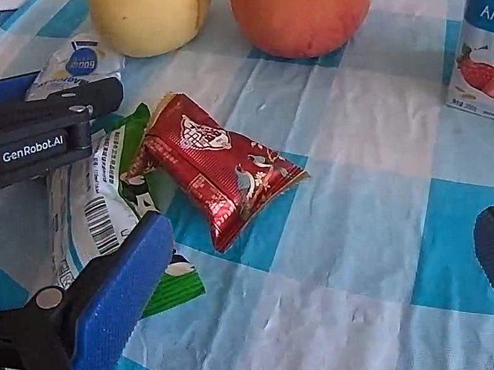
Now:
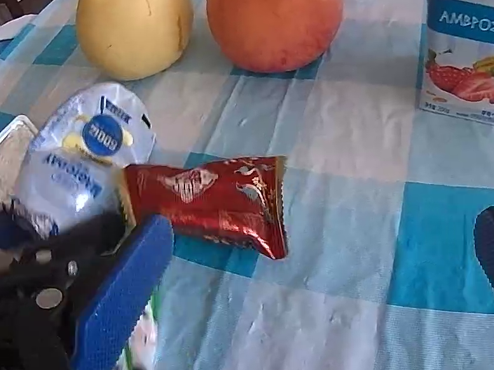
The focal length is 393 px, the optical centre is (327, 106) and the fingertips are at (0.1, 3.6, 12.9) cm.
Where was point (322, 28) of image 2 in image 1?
[350, 14]
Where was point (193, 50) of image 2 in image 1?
[209, 30]
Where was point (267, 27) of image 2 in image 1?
[294, 9]
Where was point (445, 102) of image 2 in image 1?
[473, 99]
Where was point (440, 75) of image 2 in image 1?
[472, 71]
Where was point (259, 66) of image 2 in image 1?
[281, 50]
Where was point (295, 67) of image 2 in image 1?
[319, 53]
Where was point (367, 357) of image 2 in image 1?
[389, 358]
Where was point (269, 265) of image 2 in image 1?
[287, 258]
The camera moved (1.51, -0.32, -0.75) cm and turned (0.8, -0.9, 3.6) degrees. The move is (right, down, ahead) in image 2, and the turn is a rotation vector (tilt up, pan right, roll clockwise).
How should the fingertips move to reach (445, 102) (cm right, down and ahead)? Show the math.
Same point in image 1: (473, 99)
Lens distortion: too large to triangulate
Depth by eye ≈ 18.5 cm
Right of the camera = (x − centre x) × depth / focal length = (445 − 327) × 18.5 / 393 = 5.6 cm
Down from the camera = (y − centre y) × depth / focal length = (102 − 106) × 18.5 / 393 = -0.2 cm
Offset = (right, down, depth) − fingertips = (5.6, -0.2, 18.5) − (0.1, 3.6, 12.9) = (5.5, -3.8, 5.6) cm
Would closing now pinch that exact spot? no
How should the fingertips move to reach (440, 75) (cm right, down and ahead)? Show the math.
Same point in image 1: (472, 71)
Lens distortion: too large to triangulate
Depth by eye ≈ 17.4 cm
Right of the camera ≈ 5.2 cm
Down from the camera ≈ -1.4 cm
Offset = (right, down, depth) − fingertips = (5.2, -1.4, 17.4) − (0.1, 3.6, 12.9) = (5.1, -5.0, 4.5) cm
Would closing now pinch that exact spot? no
